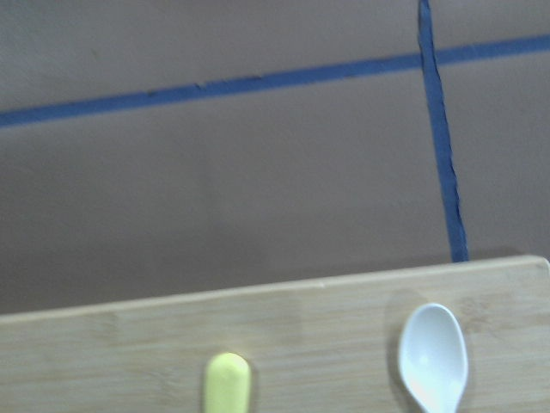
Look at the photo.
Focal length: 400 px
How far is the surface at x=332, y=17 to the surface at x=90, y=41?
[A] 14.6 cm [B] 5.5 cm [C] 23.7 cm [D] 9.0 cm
A
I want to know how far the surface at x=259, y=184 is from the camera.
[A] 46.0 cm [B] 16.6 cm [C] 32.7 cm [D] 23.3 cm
D
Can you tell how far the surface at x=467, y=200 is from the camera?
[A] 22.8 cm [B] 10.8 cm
A
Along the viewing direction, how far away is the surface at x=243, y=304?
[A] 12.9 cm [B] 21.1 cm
B
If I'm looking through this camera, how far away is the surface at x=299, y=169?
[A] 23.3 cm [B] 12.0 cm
A
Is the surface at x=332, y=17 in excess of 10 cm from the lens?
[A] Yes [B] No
A
